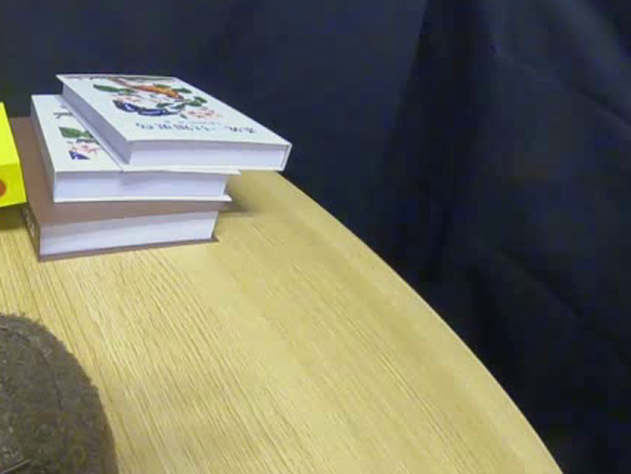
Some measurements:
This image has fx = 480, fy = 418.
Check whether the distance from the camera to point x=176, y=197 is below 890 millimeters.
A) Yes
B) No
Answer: A
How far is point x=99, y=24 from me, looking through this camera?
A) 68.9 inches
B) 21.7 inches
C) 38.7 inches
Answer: B
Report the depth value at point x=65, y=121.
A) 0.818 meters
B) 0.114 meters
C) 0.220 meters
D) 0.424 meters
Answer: D
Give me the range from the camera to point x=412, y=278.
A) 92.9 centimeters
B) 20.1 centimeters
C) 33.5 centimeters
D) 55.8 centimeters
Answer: A
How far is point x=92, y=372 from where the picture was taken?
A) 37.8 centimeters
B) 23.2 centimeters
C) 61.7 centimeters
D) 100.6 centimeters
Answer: B
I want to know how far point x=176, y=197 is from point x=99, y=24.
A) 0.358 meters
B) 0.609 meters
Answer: A
